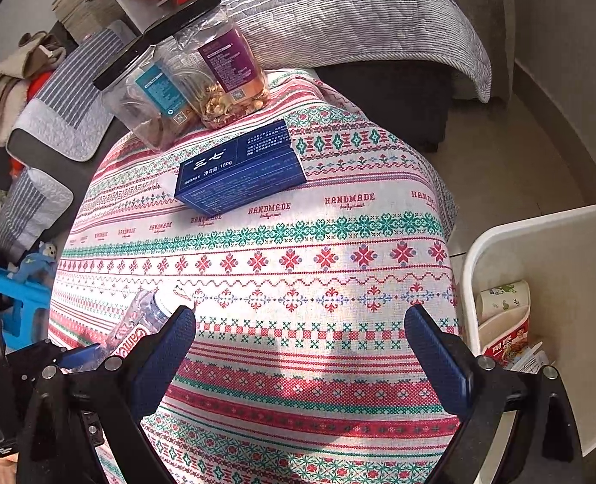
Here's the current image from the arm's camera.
Relative to the camera, the bottle @ x=139, y=329 sits at a depth of 233 millimetres.
Relative to the camera, point x=394, y=447 sits at a depth of 128 millimetres.
Relative to the camera, point x=332, y=323 sits at a depth of 178 millimetres.
Relative to the camera, point x=192, y=38 sits at a depth of 194 millimetres.
